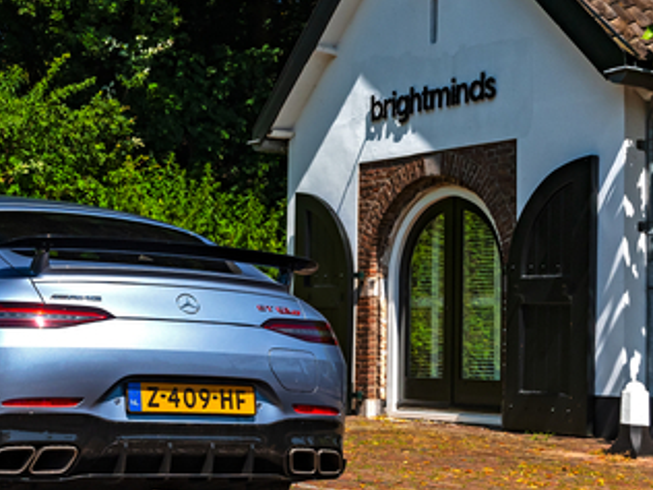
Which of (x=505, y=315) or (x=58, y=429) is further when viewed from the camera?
(x=505, y=315)

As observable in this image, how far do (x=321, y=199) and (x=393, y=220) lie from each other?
1293 mm

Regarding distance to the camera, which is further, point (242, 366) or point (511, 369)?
point (511, 369)

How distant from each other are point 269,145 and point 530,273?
5.45 meters

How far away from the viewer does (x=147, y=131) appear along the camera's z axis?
23964mm

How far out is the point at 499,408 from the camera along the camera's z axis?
584 inches

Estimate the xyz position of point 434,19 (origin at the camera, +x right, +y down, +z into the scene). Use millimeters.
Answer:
(1243, -2591, 15479)

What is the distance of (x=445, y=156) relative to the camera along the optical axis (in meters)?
15.1

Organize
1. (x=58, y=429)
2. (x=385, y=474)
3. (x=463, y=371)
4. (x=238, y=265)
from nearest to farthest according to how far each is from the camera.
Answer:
(x=58, y=429)
(x=238, y=265)
(x=385, y=474)
(x=463, y=371)

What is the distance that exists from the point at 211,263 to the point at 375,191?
10.1 metres

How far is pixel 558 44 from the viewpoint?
44.9 feet

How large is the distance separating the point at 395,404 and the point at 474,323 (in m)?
1.49

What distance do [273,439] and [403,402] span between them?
34.9 feet

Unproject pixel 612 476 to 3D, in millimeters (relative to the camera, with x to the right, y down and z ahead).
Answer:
(2077, 1684, 9888)

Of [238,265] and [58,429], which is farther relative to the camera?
[238,265]

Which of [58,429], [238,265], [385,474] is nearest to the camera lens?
[58,429]

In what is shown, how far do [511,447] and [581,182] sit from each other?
9.27ft

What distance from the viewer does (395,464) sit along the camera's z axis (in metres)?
10.2

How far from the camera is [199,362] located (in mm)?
5457

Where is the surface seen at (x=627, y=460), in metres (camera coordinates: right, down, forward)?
(2.49, 1.78, 11.28)

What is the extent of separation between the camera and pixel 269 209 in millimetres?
21654

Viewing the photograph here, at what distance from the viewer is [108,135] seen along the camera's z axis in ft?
68.9

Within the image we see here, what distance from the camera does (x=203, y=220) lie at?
58.6 ft
